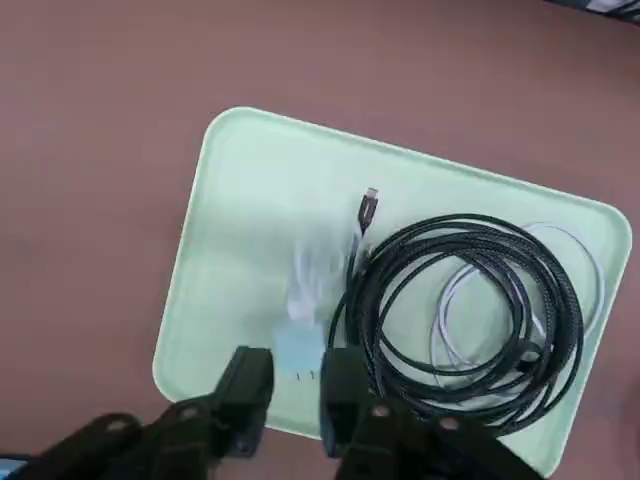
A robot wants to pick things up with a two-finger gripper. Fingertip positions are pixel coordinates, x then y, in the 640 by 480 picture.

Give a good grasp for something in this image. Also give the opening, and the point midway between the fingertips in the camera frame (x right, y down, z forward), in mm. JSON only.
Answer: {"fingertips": [[342, 209], [380, 220]], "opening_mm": 33, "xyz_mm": [32, -24, 326]}

